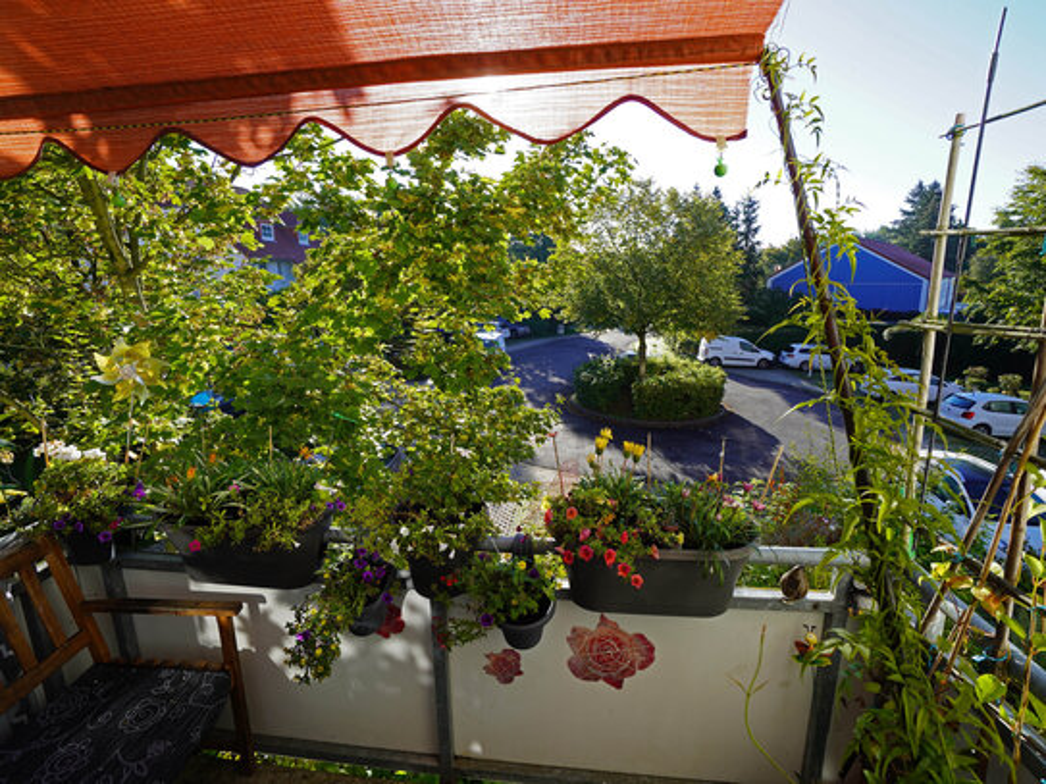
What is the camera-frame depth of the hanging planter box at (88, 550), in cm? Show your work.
Edge pixels: (62, 543), (113, 543)
Real size parallel to the image plane ≈ 21.4 cm
Apparent size = 113 − 62 = 51 px
Focal length ≈ 500 px
Distance from the camera = focal length × real size / apparent size = 500 × 21.4 / 51 = 209.8 cm
